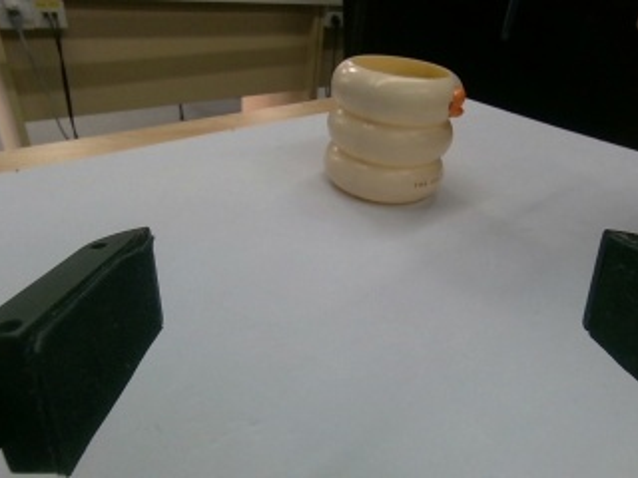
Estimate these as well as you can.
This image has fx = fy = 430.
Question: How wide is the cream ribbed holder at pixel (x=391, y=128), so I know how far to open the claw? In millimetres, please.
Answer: 98 mm

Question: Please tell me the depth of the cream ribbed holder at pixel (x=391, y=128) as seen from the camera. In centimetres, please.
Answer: 32 cm

